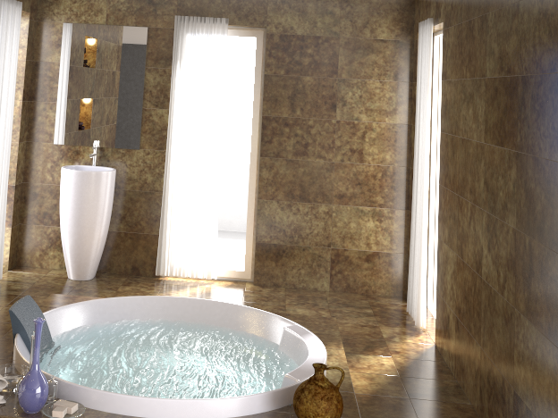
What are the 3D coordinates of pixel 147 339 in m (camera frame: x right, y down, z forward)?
(-0.82, 0.78, 5.06)

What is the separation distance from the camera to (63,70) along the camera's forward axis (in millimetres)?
6672

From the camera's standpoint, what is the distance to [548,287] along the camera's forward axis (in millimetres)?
3443

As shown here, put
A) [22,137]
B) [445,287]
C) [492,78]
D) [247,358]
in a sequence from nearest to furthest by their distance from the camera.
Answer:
[492,78], [247,358], [445,287], [22,137]

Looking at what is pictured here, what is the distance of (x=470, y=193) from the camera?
4.71 m

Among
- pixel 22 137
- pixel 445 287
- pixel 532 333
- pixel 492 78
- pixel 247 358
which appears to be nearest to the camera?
pixel 532 333

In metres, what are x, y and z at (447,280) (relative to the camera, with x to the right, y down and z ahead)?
(1.07, 0.43, 5.35)

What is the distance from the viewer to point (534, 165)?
357 cm

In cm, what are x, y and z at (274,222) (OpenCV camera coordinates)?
(-4, 11, 687)

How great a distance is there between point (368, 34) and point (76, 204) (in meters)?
2.85

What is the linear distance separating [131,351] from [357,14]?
3.41m

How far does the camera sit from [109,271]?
6933 millimetres

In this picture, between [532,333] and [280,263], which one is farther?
[280,263]

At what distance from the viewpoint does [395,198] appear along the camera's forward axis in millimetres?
6835

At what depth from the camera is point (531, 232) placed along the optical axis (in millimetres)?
3635

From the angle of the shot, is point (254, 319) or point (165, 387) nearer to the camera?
point (165, 387)

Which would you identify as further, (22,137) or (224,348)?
(22,137)

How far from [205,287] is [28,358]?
94.8 inches

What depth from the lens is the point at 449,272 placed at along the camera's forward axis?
530 cm

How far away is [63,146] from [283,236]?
6.76 feet

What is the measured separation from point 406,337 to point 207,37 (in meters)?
2.83

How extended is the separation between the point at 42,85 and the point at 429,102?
10.9 feet

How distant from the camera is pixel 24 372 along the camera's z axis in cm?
415
